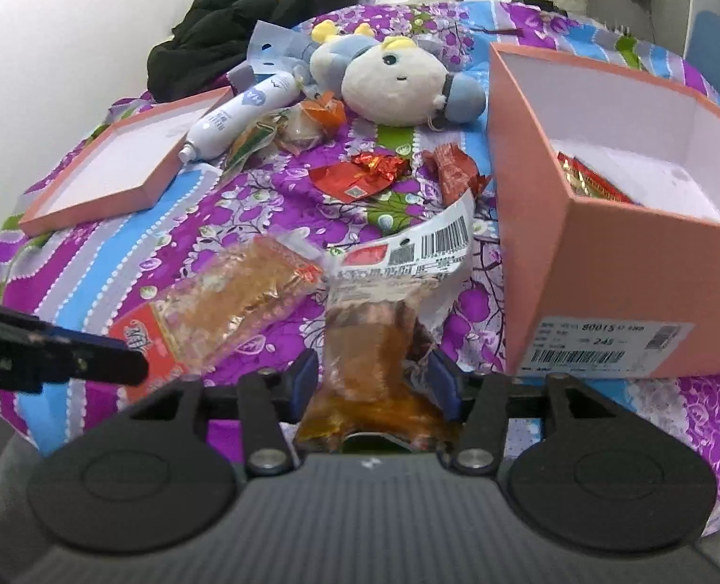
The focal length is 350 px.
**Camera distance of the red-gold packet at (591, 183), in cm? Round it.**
about 24 cm

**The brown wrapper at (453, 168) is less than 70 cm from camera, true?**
yes

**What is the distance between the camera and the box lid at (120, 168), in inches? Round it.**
about 18 in

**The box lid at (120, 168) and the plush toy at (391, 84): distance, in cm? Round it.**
about 45 cm

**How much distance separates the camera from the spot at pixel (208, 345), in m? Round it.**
about 0.22 m

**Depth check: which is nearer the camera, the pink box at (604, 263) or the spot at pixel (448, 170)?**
the pink box at (604, 263)

